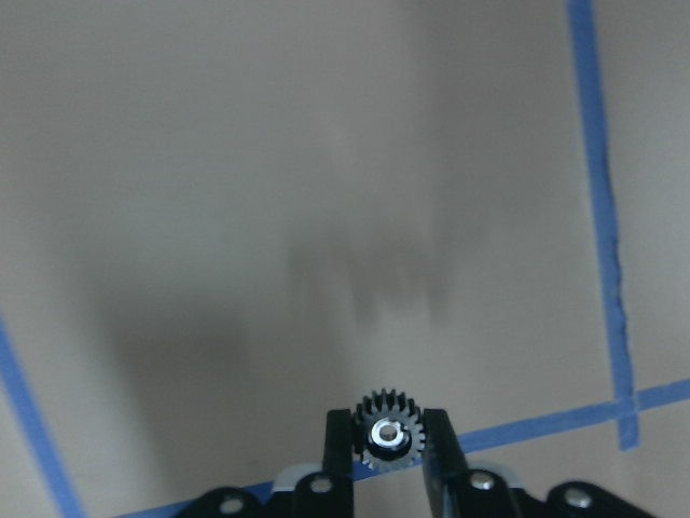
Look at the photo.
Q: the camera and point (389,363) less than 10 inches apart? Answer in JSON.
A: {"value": true}
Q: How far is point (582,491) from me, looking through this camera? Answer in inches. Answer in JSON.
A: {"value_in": 4}
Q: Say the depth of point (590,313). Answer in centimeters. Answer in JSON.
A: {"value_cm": 21}
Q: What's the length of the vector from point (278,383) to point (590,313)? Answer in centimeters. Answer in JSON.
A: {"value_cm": 13}
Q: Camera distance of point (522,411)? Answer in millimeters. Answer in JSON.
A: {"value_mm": 216}
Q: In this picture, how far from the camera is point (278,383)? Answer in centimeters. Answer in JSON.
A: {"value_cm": 21}
